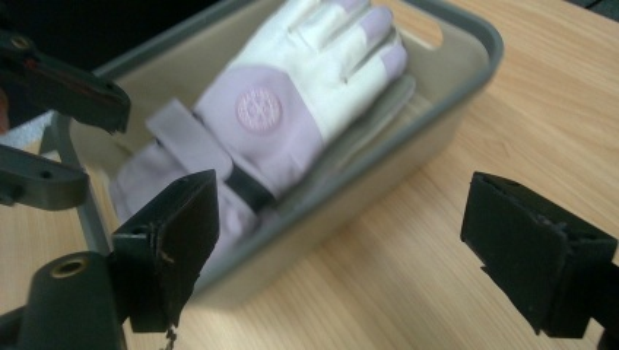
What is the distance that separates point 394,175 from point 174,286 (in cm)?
18.0

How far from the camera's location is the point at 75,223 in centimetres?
27.7

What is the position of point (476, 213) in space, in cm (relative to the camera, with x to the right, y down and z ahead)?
(4.6, 1.1, 8.8)

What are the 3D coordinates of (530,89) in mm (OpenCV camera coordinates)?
(195, -75, 277)

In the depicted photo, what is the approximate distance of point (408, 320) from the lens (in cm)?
20.2

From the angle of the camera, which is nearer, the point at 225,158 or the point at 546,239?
the point at 546,239

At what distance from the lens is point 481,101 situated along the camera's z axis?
279 millimetres

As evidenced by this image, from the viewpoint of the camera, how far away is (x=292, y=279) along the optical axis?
0.226m

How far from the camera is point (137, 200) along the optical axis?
0.662ft

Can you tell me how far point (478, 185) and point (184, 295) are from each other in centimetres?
8.0

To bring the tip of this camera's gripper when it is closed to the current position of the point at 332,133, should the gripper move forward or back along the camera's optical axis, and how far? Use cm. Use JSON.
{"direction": "forward", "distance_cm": 9.8}

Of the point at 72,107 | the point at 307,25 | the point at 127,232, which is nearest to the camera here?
the point at 127,232

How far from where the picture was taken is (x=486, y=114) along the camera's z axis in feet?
0.887

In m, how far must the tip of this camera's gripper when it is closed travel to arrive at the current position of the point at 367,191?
0.100

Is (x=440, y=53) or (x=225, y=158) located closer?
(x=225, y=158)

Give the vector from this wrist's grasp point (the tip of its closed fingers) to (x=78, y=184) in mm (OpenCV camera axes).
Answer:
(-94, -3, 4)

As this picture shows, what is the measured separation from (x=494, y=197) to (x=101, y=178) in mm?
247

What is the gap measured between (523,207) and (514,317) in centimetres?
16.7

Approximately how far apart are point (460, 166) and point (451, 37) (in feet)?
0.318

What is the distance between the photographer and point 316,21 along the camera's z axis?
0.231 m

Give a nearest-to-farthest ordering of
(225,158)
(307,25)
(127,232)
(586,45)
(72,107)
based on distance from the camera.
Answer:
(127,232)
(72,107)
(225,158)
(307,25)
(586,45)

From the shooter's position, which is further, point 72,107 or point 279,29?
point 279,29

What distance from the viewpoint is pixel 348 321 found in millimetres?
207

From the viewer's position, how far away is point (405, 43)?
0.259 m

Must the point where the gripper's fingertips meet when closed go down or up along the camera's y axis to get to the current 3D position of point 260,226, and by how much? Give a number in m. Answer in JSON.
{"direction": "down", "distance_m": 0.025}

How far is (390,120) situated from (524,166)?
0.108 metres

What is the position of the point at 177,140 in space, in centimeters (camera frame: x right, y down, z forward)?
(-8.3, -2.1, 20.0)
